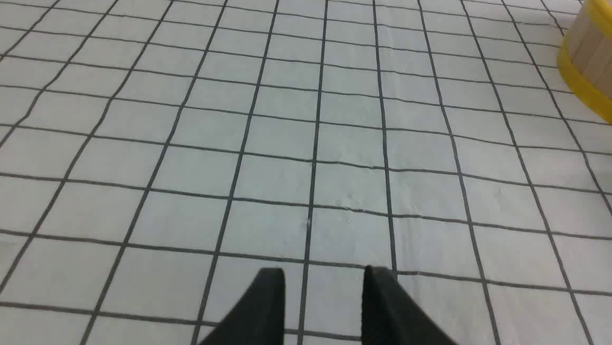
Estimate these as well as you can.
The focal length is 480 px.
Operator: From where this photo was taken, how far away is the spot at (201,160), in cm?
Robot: Looks like 29.8cm.
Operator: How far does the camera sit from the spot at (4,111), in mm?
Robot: It's roughly 310mm from the lens.
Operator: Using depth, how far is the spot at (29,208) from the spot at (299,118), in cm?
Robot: approx 17.7cm
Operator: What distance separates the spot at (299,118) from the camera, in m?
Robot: Approximately 0.340m.
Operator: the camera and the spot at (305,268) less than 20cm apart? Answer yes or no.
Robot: No.
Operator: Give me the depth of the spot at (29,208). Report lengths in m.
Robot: The spot at (29,208) sits about 0.256m away.
